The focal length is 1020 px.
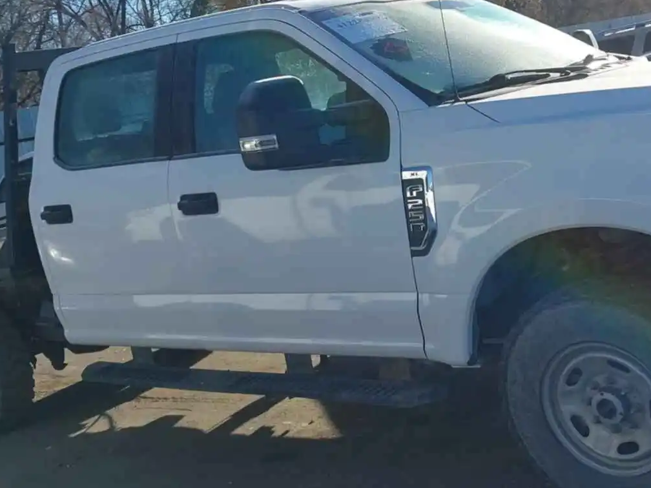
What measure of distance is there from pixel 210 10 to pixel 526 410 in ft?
78.0

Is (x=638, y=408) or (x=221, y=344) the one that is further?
(x=221, y=344)

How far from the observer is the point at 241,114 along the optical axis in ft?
13.3

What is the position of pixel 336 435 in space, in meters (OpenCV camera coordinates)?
(0.06, 1.02, 5.46)

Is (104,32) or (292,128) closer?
(292,128)

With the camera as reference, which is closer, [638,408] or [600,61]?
[638,408]

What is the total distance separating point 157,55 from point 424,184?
5.90ft

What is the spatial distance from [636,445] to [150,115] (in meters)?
2.79

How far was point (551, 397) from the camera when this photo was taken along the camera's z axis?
3.91 m

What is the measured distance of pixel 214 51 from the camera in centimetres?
488

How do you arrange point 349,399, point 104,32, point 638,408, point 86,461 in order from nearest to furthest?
point 638,408 → point 349,399 → point 86,461 → point 104,32

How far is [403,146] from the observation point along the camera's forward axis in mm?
4052

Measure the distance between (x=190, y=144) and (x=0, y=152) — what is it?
543 inches

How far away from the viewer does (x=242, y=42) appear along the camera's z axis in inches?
188

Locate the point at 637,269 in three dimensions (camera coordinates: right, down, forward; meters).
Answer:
(1.19, 0.10, 3.85)

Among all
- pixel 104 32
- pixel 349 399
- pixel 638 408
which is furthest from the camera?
pixel 104 32

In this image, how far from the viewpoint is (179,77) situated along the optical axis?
196 inches

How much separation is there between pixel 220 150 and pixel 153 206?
1.62 feet

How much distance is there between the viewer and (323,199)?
4.31m

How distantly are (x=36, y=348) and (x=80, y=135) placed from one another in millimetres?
1701

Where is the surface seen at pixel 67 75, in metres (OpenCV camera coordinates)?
(-1.40, -0.92, 5.64)

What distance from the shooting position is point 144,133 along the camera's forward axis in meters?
5.12

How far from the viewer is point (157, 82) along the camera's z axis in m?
5.08
